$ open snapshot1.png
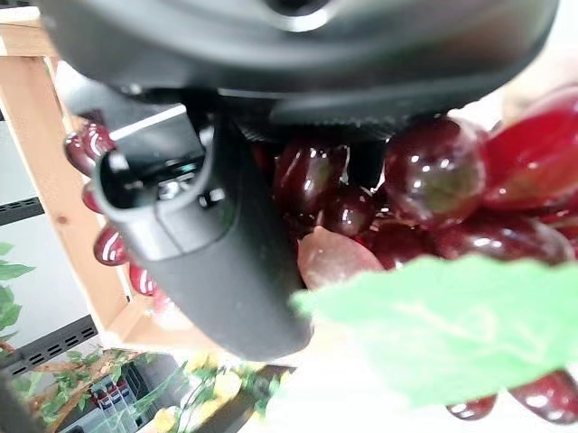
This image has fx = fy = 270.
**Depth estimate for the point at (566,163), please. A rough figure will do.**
Roughly 6 cm

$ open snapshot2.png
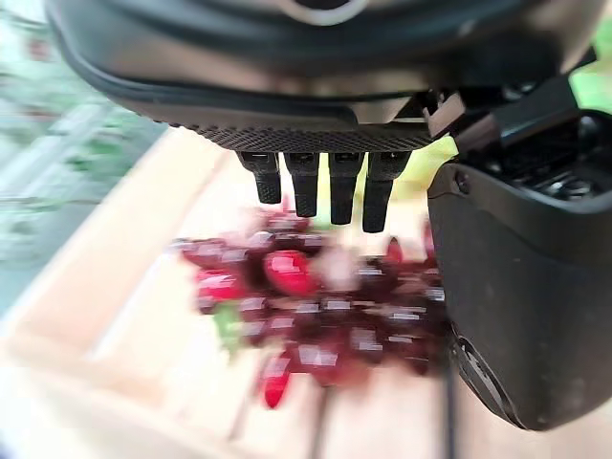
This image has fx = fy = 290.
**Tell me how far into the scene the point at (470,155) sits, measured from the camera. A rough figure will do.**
Roughly 6 cm

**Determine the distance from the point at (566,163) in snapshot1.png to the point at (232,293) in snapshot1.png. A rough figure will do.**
Roughly 9 cm

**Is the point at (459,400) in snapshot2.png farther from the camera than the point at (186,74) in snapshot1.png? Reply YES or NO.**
YES

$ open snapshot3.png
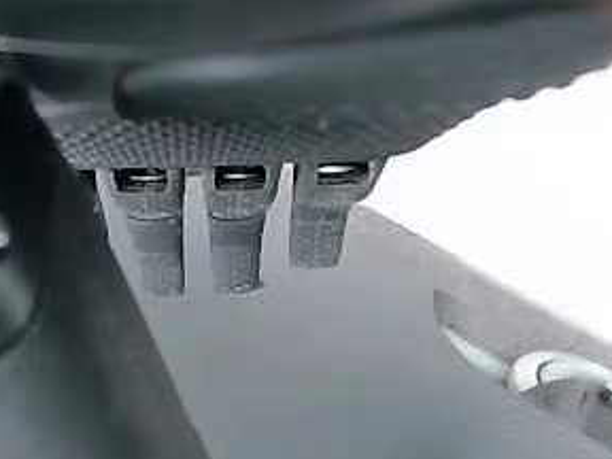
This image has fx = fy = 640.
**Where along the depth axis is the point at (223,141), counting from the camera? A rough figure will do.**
Roughly 8 cm

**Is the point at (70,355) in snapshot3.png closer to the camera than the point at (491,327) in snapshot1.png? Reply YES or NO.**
YES

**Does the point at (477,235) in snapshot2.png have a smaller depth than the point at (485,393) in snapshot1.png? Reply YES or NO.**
YES

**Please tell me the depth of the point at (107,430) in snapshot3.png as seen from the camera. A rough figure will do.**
Roughly 6 cm

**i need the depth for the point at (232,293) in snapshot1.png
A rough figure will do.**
Roughly 7 cm

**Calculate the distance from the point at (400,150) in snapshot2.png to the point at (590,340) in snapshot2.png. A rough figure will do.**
Roughly 6 cm

